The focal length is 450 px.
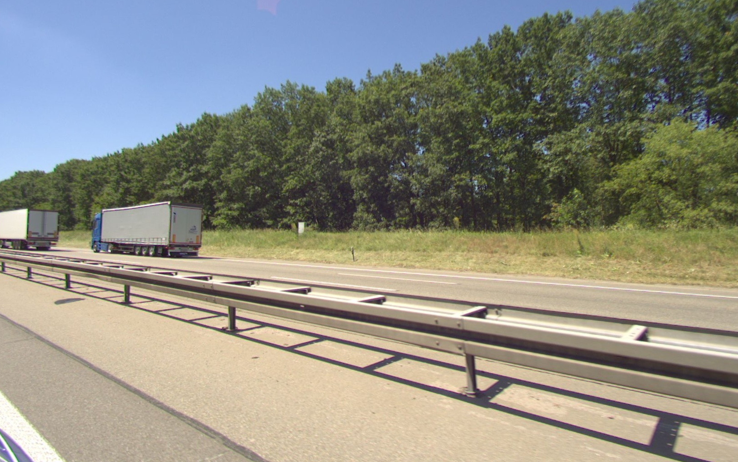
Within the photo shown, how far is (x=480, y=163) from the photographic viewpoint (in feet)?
141

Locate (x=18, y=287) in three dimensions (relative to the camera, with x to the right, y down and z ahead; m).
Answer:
(-9.80, 1.54, 12.68)

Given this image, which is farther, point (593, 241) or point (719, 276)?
point (593, 241)

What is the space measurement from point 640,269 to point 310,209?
44.7 m

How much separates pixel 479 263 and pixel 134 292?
18604 mm

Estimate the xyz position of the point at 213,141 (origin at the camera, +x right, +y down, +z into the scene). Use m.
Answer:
(-24.89, -13.89, 72.00)

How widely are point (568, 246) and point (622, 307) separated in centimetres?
1389

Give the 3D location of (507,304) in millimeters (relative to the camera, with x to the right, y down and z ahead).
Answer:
(3306, 1693, 10839)

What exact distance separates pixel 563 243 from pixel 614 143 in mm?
18009

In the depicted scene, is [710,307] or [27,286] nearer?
[710,307]

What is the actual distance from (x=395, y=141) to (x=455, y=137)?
22.7ft

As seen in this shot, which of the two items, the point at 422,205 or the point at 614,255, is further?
the point at 422,205

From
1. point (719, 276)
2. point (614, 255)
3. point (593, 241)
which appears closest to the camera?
point (719, 276)

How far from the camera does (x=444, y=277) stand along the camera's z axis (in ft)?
68.0

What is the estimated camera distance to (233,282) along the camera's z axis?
15.4 metres

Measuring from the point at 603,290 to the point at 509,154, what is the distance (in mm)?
25232

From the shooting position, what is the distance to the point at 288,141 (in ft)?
214

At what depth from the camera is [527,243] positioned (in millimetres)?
26122

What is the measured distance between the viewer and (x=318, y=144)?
52364 millimetres

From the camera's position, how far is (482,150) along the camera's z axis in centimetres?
4489

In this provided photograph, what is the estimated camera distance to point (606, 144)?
3476 cm

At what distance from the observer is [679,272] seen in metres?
19.3

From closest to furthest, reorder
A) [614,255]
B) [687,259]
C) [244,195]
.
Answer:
[687,259] < [614,255] < [244,195]
